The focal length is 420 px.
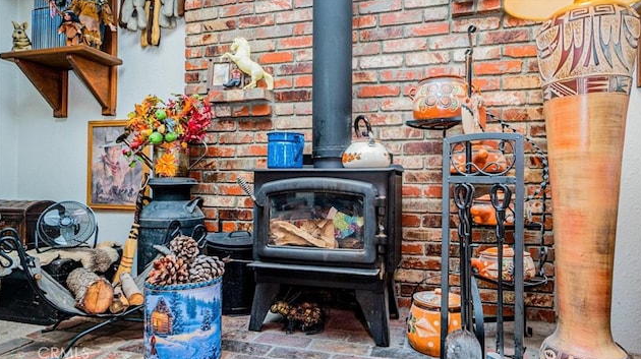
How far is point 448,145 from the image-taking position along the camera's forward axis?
131 centimetres

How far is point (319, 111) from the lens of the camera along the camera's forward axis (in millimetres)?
1875

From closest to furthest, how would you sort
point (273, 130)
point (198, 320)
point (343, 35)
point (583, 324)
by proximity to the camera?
point (583, 324) < point (198, 320) < point (343, 35) < point (273, 130)

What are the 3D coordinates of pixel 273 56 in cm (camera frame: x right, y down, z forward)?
(-26, -68, 230)

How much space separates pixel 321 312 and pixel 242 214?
0.80 meters

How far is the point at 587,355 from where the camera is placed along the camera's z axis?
44.4 inches

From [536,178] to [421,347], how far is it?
3.14ft

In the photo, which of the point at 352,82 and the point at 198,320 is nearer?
the point at 198,320

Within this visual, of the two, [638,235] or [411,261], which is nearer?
[638,235]

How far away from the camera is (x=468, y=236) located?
1248mm

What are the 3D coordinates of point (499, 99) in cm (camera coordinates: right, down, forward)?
(84, -38, 198)

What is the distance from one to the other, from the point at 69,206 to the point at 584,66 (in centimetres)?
243

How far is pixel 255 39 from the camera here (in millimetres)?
2338

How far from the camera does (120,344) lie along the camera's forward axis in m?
1.66

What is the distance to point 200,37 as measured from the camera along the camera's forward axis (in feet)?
7.95

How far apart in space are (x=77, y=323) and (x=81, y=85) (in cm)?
151

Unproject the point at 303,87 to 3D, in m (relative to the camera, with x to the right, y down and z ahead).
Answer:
(-0.09, -0.49, 2.25)

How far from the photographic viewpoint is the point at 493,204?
47.7 inches

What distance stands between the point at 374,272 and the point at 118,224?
5.73 ft

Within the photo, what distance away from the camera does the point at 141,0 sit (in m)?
2.52

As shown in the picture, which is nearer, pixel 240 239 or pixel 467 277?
pixel 467 277

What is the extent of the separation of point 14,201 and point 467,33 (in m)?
2.67

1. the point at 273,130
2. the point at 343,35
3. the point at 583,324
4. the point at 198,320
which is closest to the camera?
the point at 583,324
